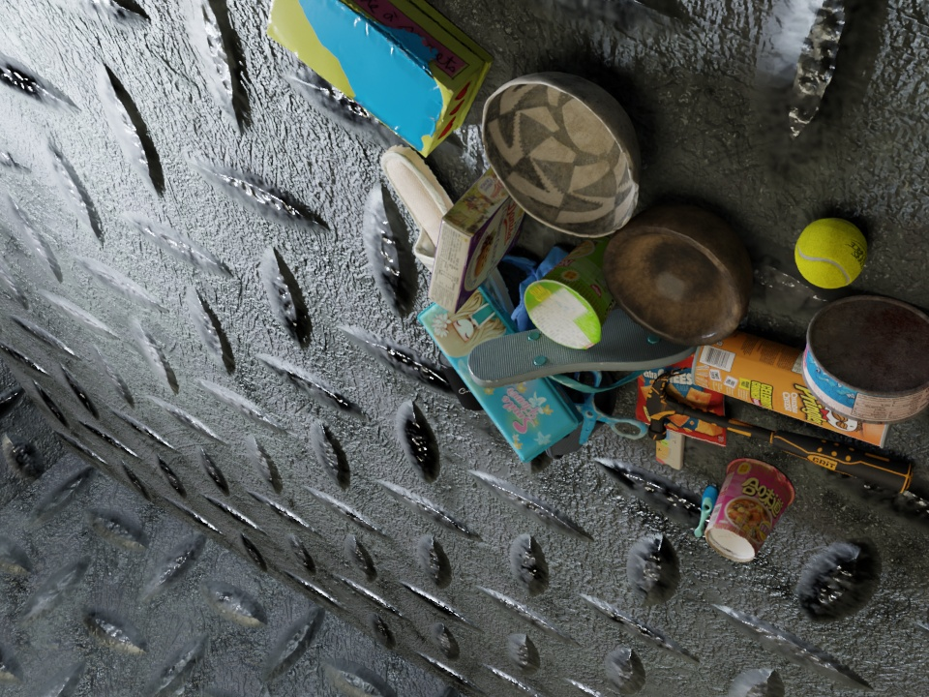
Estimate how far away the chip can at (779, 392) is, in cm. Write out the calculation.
Edges: (693, 360), (889, 427)
Real size across the view ≈ 22.6 cm
Size in pixels = sqrt((889 - 693)^2 + (427 - 360)^2) = 207 px
Focal length ≈ 890 px
Distance = focal length * real size / size in pixels = 890 * 22.6 / 207 = 97.2 cm
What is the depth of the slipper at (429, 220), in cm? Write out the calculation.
Edges: (397, 145), (508, 312)
Real size across the view ≈ 25.6 cm
Size in pixels = sqrt((508 - 397)^2 + (312 - 145)^2) = 201 px
Distance = focal length * real size / size in pixels = 890 * 25.6 / 201 = 113.4 cm
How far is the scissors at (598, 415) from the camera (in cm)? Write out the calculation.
Edges: (634, 372), (634, 440)
Real size across the view ≈ 8.5 cm
Size in pixels = 440 - 372 = 68 px
Distance = focal length * real size / size in pixels = 890 * 8.5 / 68 = 111.2 cm
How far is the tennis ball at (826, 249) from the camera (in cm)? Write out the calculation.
Edges: (793, 253), (867, 253)
Real size across the view ≈ 6.9 cm
Size in pixels = 867 - 793 = 74 px
Distance = focal length * real size / size in pixels = 890 * 6.9 / 74 = 83.0 cm
